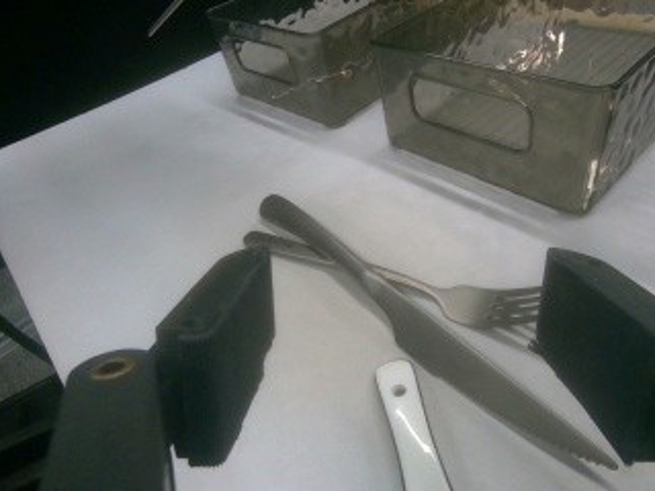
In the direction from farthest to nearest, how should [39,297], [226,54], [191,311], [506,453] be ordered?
[226,54]
[39,297]
[506,453]
[191,311]

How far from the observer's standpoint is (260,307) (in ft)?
0.30

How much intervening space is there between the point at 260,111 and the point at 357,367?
287mm

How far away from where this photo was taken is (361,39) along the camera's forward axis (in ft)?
1.12

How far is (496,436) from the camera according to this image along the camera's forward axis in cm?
16.8

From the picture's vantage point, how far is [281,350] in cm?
22.1

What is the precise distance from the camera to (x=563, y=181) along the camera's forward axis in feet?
0.73

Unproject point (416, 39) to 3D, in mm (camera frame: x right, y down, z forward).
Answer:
(62, -143, 303)

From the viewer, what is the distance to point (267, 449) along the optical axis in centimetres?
18.8

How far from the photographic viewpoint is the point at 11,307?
4.278ft

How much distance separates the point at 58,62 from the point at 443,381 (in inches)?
45.23

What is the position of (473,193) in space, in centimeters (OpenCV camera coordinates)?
(9.1, -3.2, 27.0)

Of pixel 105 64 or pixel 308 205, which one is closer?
pixel 308 205

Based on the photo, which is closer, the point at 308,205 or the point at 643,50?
the point at 308,205

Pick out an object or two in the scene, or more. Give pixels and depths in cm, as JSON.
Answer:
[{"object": "steel table knife", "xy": [414, 328], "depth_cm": 21.0}, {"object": "white-handled utensil", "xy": [404, 416], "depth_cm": 17.3}, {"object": "steel fork", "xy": [465, 299], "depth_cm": 21.5}]

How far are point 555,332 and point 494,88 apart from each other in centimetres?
16.7

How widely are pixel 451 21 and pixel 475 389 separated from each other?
264 mm

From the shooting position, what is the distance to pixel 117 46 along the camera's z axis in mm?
1043
